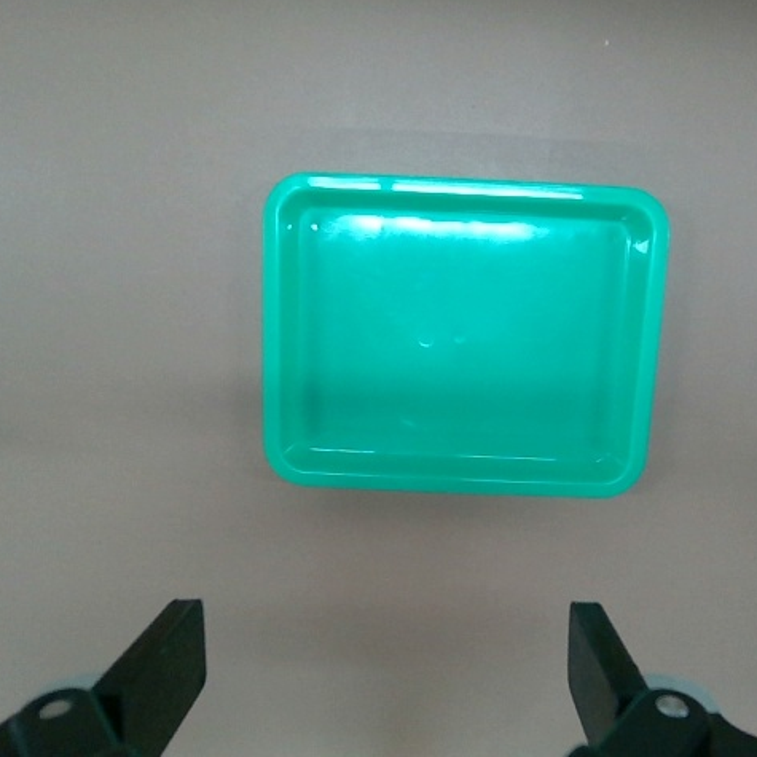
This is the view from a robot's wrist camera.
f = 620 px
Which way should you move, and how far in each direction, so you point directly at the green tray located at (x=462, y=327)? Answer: 4.1 centimetres to the right, 7.6 centimetres up.
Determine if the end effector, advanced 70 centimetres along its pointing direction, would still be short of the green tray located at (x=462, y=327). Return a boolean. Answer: False
